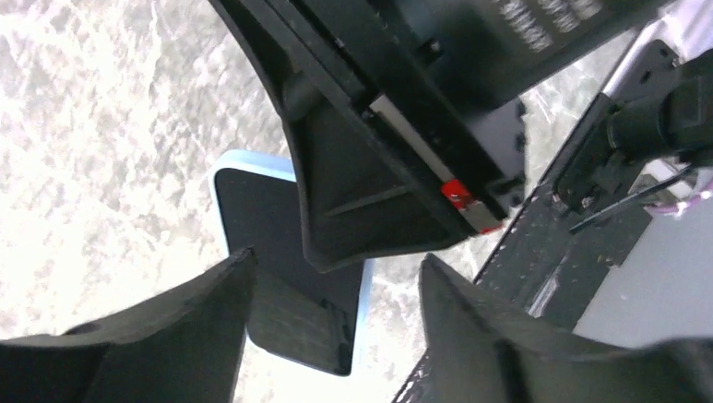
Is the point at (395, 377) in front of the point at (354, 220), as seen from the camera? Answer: no
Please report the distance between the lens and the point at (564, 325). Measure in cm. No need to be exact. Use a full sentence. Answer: The point at (564, 325) is at a depth of 40 cm.
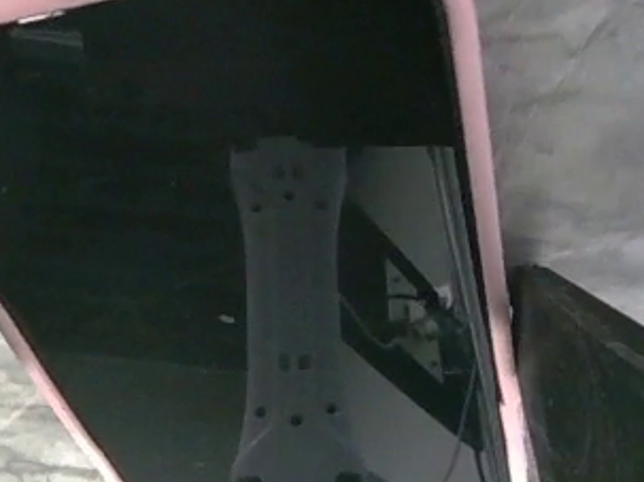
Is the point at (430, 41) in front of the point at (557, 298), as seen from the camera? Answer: yes
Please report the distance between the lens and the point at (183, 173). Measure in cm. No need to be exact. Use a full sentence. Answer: The point at (183, 173) is at a depth of 12 cm.
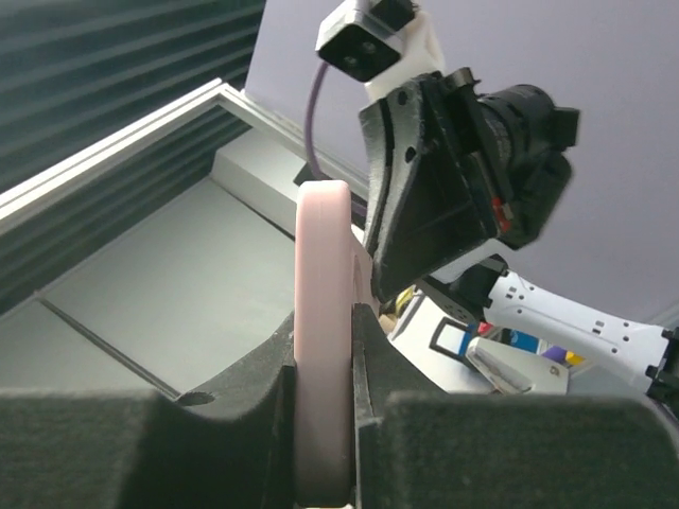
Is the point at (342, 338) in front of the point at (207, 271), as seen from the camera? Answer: yes
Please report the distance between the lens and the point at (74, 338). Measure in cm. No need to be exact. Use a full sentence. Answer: The point at (74, 338) is at a depth of 286 cm.
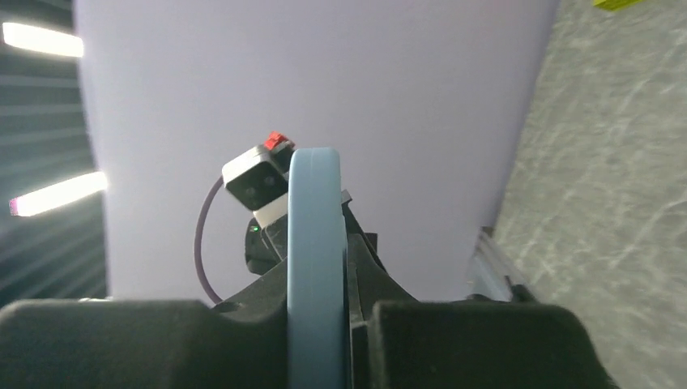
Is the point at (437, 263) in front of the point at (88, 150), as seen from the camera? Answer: yes
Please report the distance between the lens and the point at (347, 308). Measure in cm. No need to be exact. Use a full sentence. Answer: The point at (347, 308) is at a depth of 8 cm.
